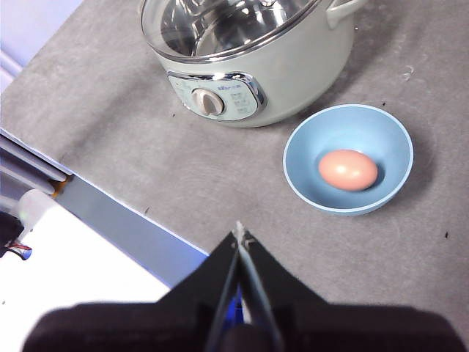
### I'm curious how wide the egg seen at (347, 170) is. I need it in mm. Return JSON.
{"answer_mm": 57}

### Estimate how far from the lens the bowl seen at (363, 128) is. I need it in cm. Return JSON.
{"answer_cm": 35.4}

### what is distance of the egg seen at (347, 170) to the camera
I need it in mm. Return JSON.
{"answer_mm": 332}

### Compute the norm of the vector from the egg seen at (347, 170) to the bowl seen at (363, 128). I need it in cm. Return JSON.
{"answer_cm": 5.6}

